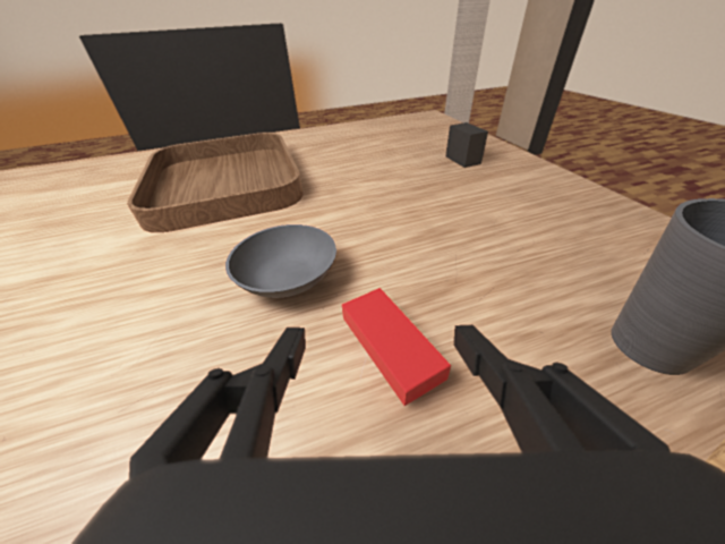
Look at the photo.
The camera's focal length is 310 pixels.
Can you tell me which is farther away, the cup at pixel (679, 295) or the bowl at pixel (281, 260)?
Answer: bowl
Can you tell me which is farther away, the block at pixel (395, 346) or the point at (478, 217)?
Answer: point at (478, 217)
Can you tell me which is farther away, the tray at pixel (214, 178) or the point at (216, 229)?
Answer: tray at pixel (214, 178)
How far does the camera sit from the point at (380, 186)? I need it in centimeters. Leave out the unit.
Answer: 47.1
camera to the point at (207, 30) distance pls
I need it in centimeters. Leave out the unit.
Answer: 134.5
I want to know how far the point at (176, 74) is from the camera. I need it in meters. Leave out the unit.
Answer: 1.401
